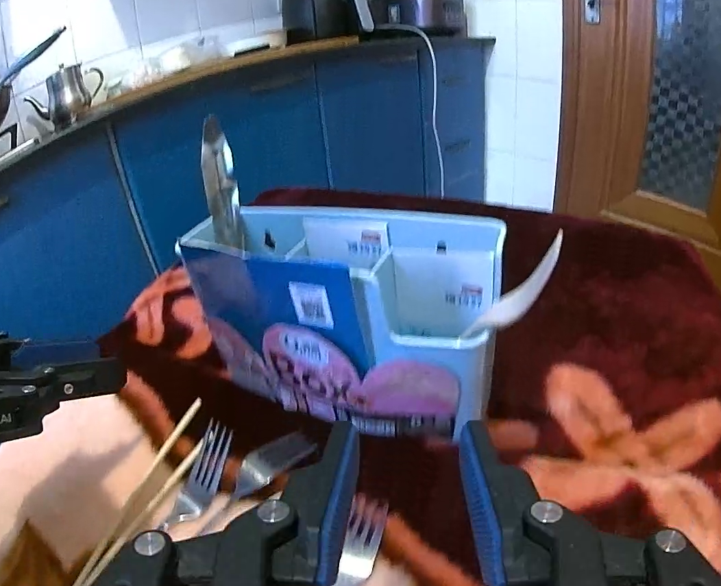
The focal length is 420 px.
Input: Checking: how far is the point at (x=632, y=258) from my camera right now? Give it in cm.
Output: About 35.8 cm.
Input: Compute the norm of the vector from the point at (x=358, y=494) to the point at (x=632, y=258). Give it in cm.
Output: About 34.5 cm.
Input: How much farther than the point at (x=221, y=550) is the point at (x=58, y=348) from the camera? Give it in cm.
Output: About 12.7 cm.
Input: How far is the point at (x=358, y=494) from me, looking through this camera? Give it in cm.
Output: About 21.2 cm.
Input: the camera and the point at (x=453, y=335) less than 60 cm apart? (yes/no)
Output: Yes.
